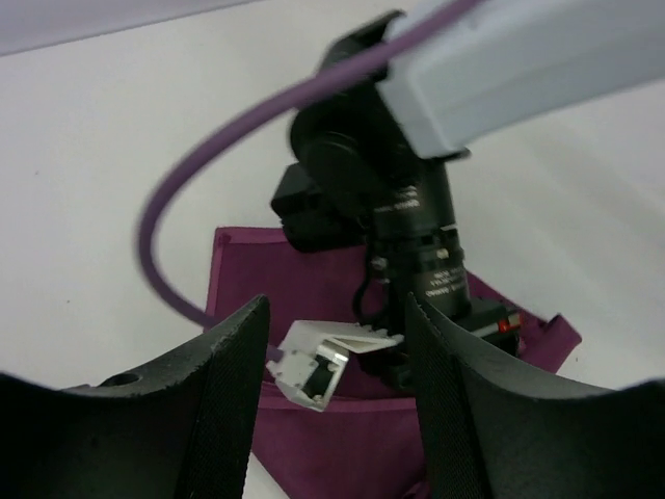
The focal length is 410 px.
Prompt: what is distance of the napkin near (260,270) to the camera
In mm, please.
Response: 359mm

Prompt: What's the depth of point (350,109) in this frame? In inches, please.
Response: 7.5in

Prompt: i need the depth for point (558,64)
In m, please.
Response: 0.156m

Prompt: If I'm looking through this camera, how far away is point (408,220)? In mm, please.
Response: 246mm

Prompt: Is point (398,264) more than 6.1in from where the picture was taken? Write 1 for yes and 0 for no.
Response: 1

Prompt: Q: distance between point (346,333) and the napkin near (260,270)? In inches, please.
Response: 5.3in

